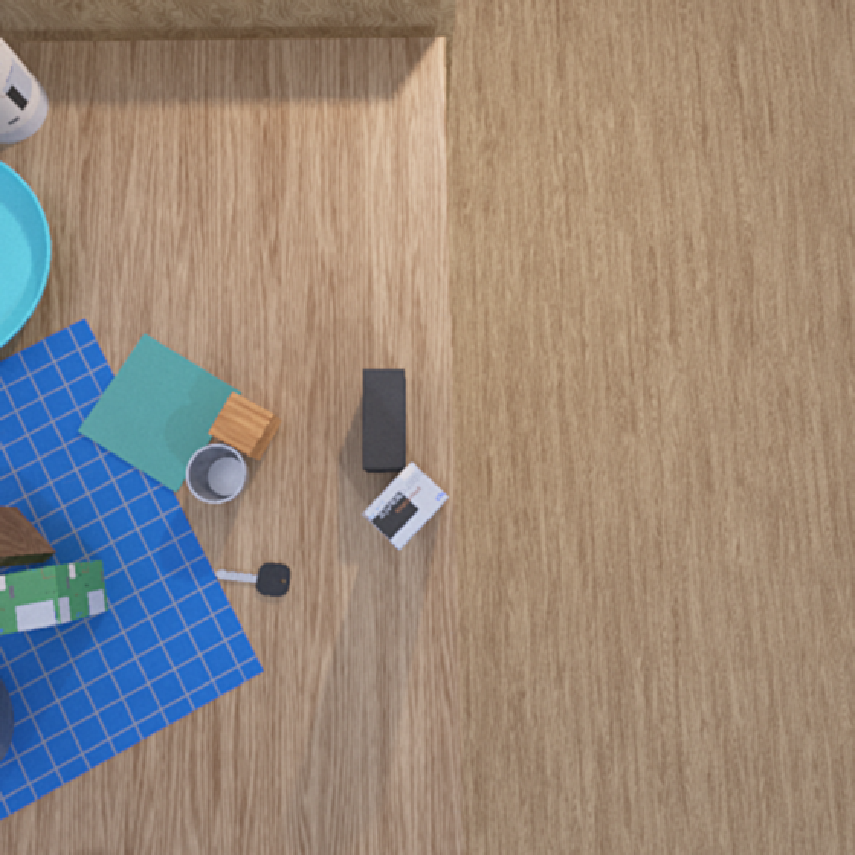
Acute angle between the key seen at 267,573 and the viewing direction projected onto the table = 88°
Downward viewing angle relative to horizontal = 82°
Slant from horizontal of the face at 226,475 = 0°
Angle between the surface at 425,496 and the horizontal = 0°
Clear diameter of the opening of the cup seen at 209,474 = 43 mm
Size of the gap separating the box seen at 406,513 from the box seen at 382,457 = 5 mm
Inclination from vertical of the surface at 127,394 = 90°
